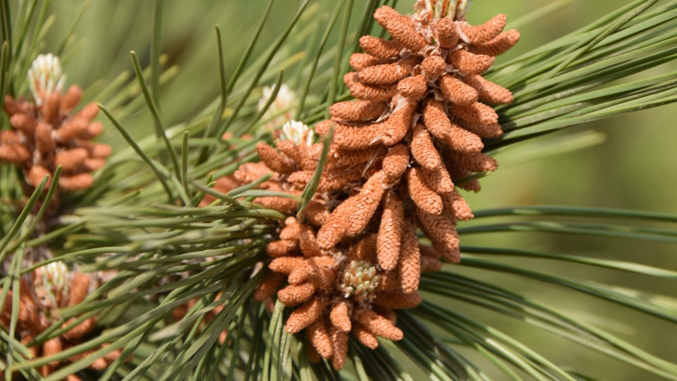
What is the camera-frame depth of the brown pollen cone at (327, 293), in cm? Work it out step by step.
Edges: (284, 224), (401, 338)
Physical span parallel to the image plane ~ 3.0 cm
Span in the image = sqrt((401 - 284)**2 + (338 - 224)**2) = 163 px
Focal length ~ 3320 px
Depth = focal length * physical span / span in the image = 3320 * 3.0 / 163 = 61.1 cm
